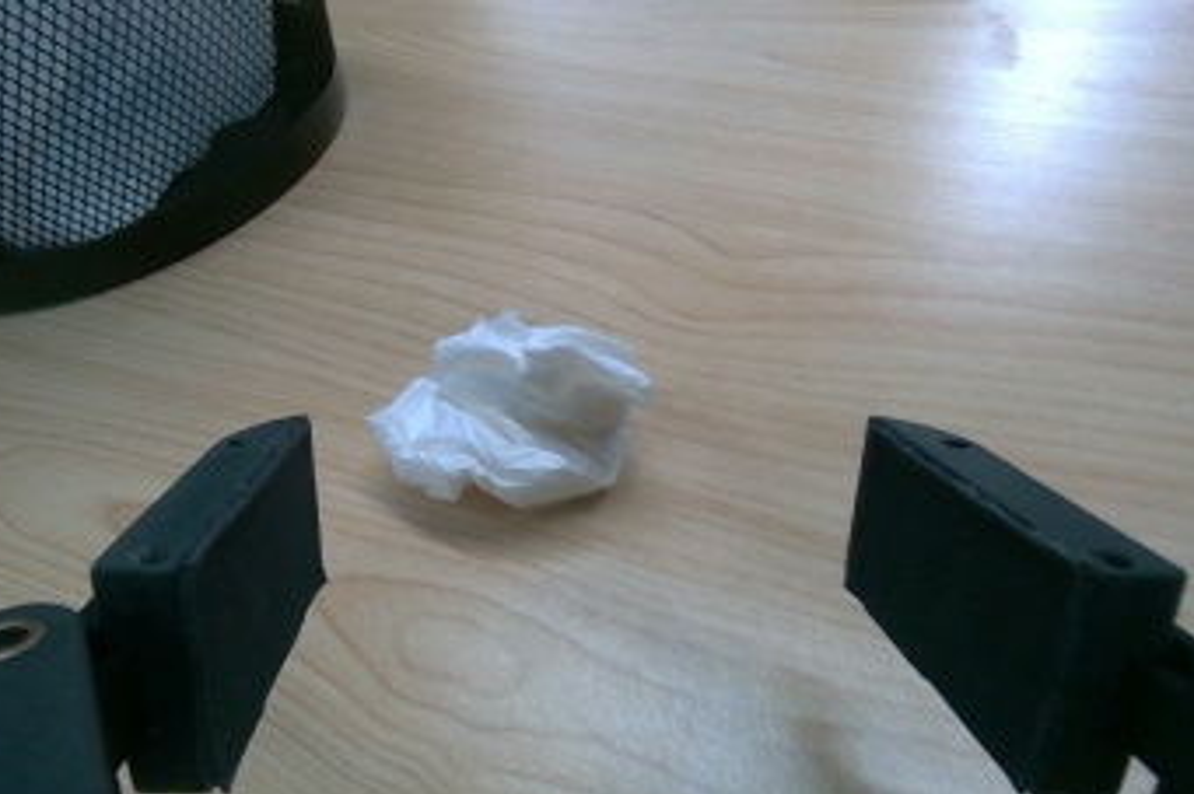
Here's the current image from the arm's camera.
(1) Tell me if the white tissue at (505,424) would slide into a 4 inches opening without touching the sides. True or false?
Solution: true
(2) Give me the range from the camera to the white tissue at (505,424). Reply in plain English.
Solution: Close to 6 inches.
